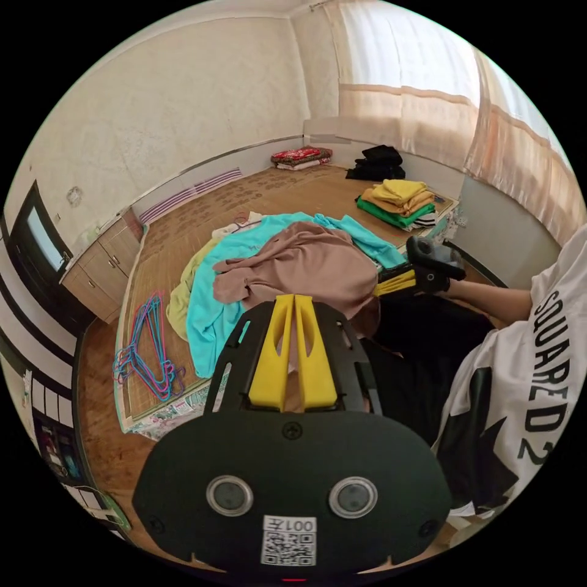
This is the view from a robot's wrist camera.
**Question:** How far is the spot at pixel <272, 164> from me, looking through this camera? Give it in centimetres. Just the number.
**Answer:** 179.7

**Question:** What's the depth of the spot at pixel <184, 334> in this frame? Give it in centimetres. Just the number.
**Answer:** 49.4

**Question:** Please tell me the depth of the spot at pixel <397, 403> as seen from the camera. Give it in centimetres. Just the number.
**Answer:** 24.7

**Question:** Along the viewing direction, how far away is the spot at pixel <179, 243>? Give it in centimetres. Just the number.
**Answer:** 94.1

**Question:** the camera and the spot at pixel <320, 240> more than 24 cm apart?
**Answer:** Yes.

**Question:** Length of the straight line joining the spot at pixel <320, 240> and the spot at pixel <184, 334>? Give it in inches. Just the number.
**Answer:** 22.3

